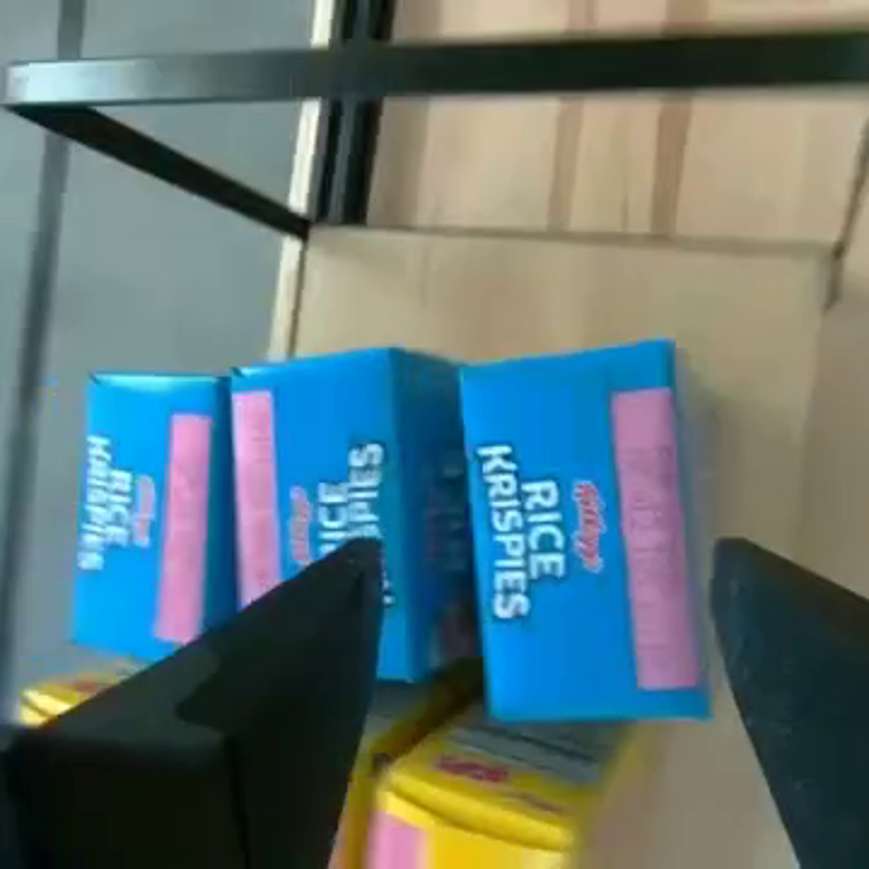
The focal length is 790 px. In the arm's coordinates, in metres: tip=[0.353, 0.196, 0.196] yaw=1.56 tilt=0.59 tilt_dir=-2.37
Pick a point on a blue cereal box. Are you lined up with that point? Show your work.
Blue cereal box: at (582, 541)
Spot straight below the gripper: (628, 556)
Error right in the picture ≈ -0.008 m
Error up in the picture ≈ 0.002 m
Picture right, in the arm's axes = (cos(yaw), sin(yaw)) = (cos(1.56), sin(1.56)) = (0.011, 1.000)
Picture up, in the arm's axes = (-sin(yaw), cos(yaw)) = (-1.000, 0.011)
Move = error right × picture right + error up × picture up = -0.008 × (0.011, 1.000) + 0.002 × (-1.000, 0.011) = (-0.002, -0.008) m
New position = tip + move = (0.353, 0.196) + (-0.002, -0.008) = (0.351, 0.188) m
Distance to move = √((-0.002)² + (-0.008)²) = 0.008 m
Lined up (within 0.02 m)? 0.008 < 0.02, so yes
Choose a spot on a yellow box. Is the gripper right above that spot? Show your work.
Yellow box: at (491, 792)
Spot straight below the gripper: (628, 556)
Error right in the picture ≈ -0.029 m
Error up in the picture ≈ -0.048 m
Picture right, in the arm's axes = (cos(yaw), sin(yaw)) = (cos(1.56), sin(1.56)) = (0.011, 1.000)
Picture up, in the arm's axes = (-sin(yaw), cos(yaw)) = (-1.000, 0.011)
Move = error right × picture right + error up × picture up = -0.029 × (0.011, 1.000) + (-0.048) × (-1.000, 0.011) = (0.048, -0.030) m
New position = tip + move = (0.353, 0.196) + (0.048, -0.030) = (0.401, 0.166) m
Distance to move = √(0.048² + (-0.030)²) = 0.057 m
Lined up (within 0.02 m)? 0.057 ≥ 0.02, so no
